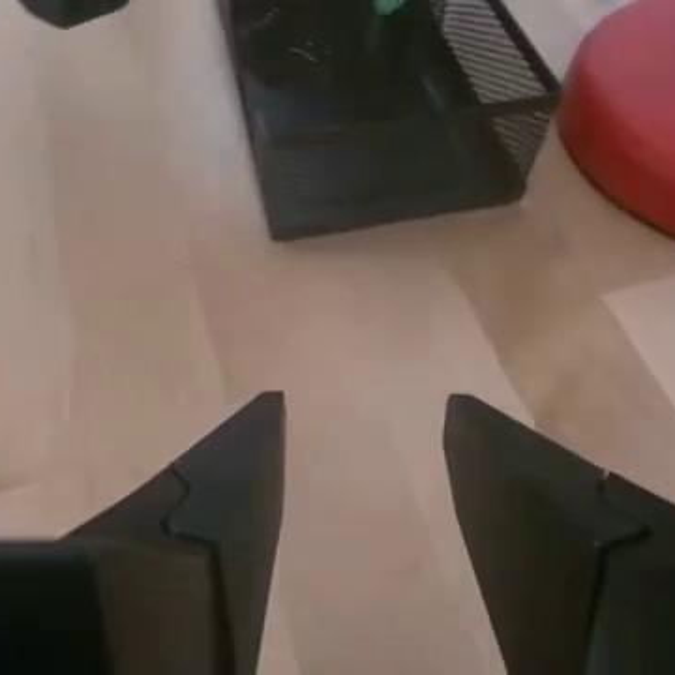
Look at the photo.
Distance from the jaw tips to the black organizer at pixel 411,72 along the approach axis (cm)? Answer: 22.3 cm
How much should the hand move in the plane normal to the approach direction to point right at the black organizer at pixel 411,72 (cm)? Answer: 3.9 cm to the right; 7.2 cm up
